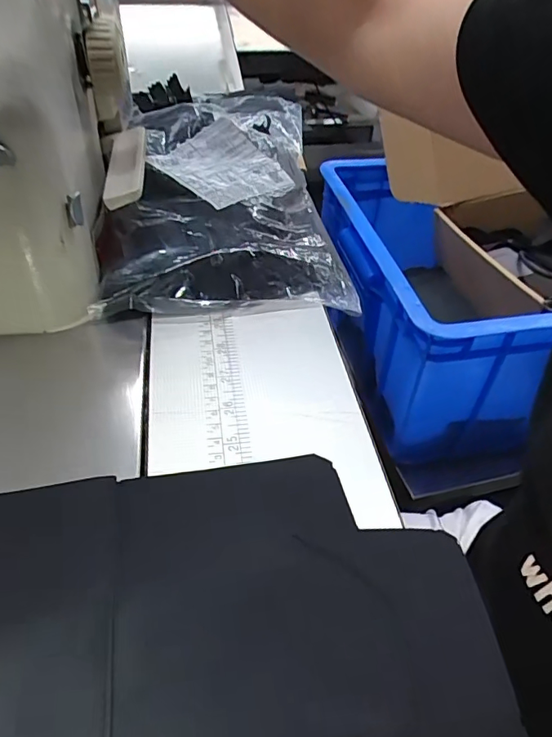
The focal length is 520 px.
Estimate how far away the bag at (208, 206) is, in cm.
40.8
